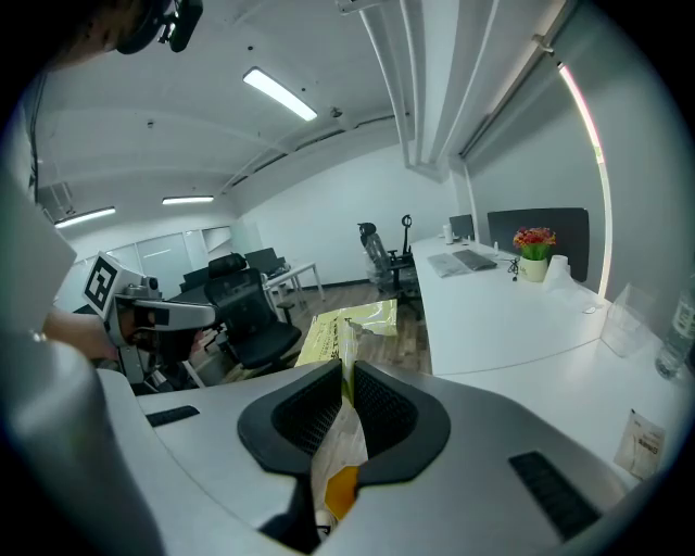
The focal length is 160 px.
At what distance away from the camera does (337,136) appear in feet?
8.890

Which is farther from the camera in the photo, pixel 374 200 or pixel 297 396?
pixel 374 200

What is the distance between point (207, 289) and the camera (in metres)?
1.128

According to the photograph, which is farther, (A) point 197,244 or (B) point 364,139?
(A) point 197,244

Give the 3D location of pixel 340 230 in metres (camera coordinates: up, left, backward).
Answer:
(1.028, 0.144, -3.245)

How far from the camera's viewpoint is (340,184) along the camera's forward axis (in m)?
2.967

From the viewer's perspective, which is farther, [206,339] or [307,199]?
[307,199]

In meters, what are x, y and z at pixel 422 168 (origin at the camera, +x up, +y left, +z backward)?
(1.981, -1.325, -2.412)

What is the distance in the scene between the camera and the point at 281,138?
2.294 meters

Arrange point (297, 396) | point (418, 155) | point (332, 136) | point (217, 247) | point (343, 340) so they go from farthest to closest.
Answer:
point (217, 247) → point (332, 136) → point (418, 155) → point (343, 340) → point (297, 396)

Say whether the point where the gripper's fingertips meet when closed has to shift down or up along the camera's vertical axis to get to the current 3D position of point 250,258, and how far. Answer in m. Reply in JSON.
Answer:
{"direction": "up", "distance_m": 0.370}

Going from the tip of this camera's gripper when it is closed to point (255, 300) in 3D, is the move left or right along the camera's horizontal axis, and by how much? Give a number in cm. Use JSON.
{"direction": "left", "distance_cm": 81.6}

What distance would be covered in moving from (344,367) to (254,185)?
5.027 metres

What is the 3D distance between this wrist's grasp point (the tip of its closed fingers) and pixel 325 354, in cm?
3.0

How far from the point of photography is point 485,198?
1.330m

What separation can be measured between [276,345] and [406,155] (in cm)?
288.8

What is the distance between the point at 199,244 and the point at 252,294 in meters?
3.509

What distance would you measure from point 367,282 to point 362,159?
2481 millimetres

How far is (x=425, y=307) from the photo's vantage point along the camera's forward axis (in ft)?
1.684

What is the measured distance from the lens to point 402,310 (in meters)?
2.020

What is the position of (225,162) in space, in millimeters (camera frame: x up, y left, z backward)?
(2690, 2754, -2712)

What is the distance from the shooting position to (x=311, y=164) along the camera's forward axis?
9.966 ft

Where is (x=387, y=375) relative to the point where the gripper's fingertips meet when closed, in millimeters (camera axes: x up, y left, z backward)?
(-2, -30, 20)

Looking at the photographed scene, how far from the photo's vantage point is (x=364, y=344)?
1564 mm

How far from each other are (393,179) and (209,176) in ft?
14.576

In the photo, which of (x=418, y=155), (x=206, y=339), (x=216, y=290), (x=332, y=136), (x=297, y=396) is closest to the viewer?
(x=297, y=396)

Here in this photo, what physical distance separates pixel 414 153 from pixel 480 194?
1.320 metres
